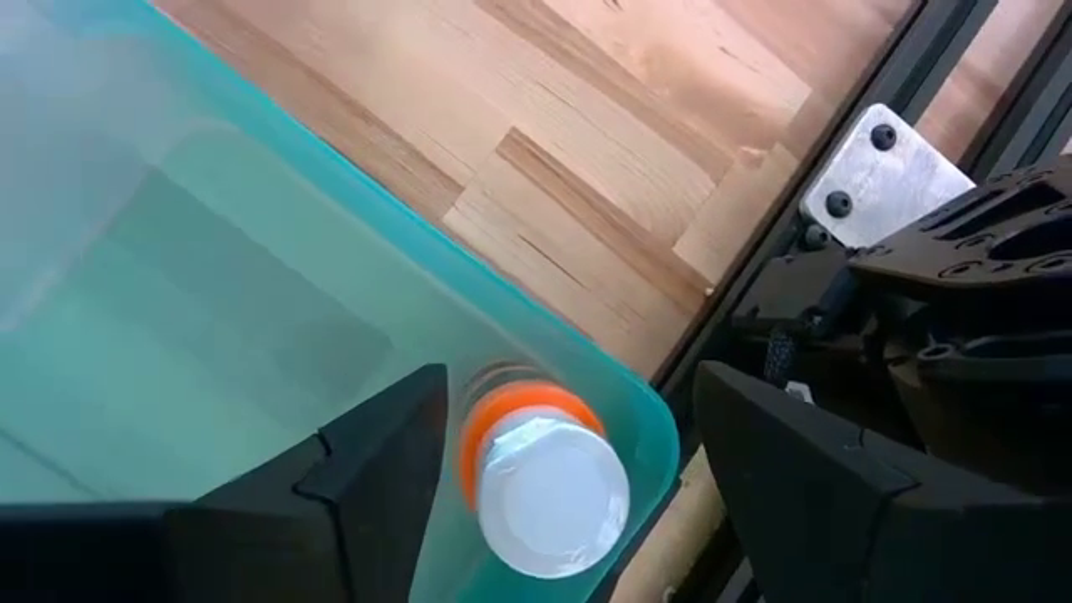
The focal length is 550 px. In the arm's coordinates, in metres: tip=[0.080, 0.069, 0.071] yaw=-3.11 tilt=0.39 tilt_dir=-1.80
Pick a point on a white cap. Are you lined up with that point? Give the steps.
White cap: pixel (536, 478)
Going straight down, the gripper lands at: (538, 352)
Gap right in the image ≈ -0.011 m
Gap up in the image ≈ -0.013 m
Image right, in the arm's axes = (cos(yaw), sin(yaw)) = (cos(-3.11), sin(-3.11)) = (-1.000, -0.032)
Image up, in the arm's axes = (-sin(yaw), cos(yaw)) = (0.032, -1.000)
Move = gap right × image right + gap up × image up = -0.011 × (-1.000, -0.032) + (-0.013) × (0.032, -1.000) = (0.011, 0.013) m
New position = tip + move = (0.080, 0.069) + (0.011, 0.013) = (0.091, 0.082) m
Length of the move = √(0.011² + 0.013²) = 0.017 m
Lined up (within 0.02 m)? 0.017 < 0.02, so yes
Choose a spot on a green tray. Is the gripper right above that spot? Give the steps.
Green tray: pixel (200, 287)
Going straight down, the gripper lands at: (538, 352)
Gap right in the image ≈ -0.114 m
Gap up in the image ≈ 0.022 m
Image right, in the arm's axes = (cos(yaw), sin(yaw)) = (cos(-3.11), sin(-3.11)) = (-1.000, -0.032)
Image up, in the arm's axes = (-sin(yaw), cos(yaw)) = (0.032, -1.000)
Move = gap right × image right + gap up × image up = -0.114 × (-1.000, -0.032) + 0.022 × (0.032, -1.000) = (0.115, -0.018) m
New position = tip + move = (0.080, 0.069) + (0.115, -0.018) = (0.195, 0.051) m
Length of the move = √(0.115² + (-0.018)²) = 0.116 m
Lined up (within 0.02 m)? 0.116 ≥ 0.02, so no
